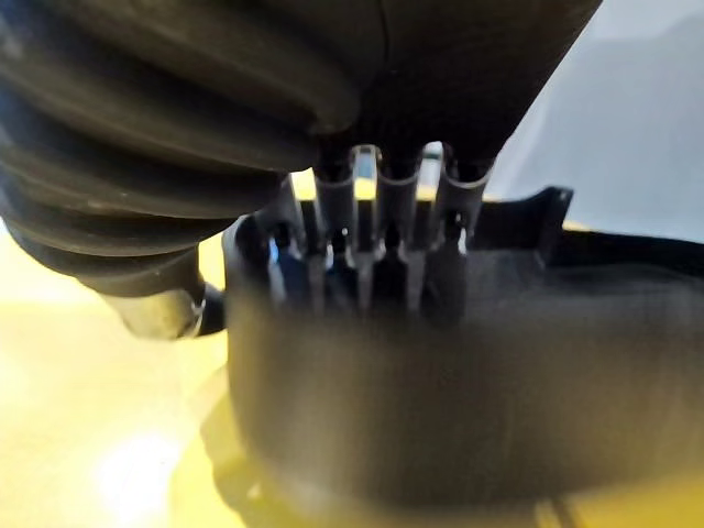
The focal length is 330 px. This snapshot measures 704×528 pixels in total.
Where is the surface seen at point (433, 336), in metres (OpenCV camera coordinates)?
(0.024, 0.015, 0.086)

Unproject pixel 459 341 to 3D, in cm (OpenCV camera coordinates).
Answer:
(3.0, 1.7, 8.6)

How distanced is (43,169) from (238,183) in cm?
2.8

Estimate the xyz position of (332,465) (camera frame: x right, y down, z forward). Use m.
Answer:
(-0.002, 0.045, 0.080)

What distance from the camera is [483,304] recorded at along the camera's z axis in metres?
0.10

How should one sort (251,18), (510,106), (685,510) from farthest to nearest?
(685,510) → (510,106) → (251,18)

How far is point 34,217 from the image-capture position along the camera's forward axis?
0.05 meters

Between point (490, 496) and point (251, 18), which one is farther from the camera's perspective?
point (490, 496)

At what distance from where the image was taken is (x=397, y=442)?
0.08m

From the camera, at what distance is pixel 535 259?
11.2 cm

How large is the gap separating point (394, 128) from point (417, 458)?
0.08m

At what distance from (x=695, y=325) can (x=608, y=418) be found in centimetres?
4.4

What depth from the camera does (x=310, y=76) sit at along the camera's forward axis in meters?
0.05

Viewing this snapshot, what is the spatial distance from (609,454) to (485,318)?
41 mm

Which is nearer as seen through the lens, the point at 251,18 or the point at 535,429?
the point at 251,18

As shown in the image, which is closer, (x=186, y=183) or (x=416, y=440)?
(x=186, y=183)

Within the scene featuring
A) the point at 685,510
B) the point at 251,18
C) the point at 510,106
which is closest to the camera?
the point at 251,18

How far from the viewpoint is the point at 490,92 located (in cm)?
6.1

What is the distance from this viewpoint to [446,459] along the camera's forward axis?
0.08m

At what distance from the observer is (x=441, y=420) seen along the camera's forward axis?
8.0 centimetres

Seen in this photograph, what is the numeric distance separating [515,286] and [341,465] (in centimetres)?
7.5

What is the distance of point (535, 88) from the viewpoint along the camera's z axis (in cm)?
6.1

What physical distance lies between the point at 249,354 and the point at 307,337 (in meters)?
0.02
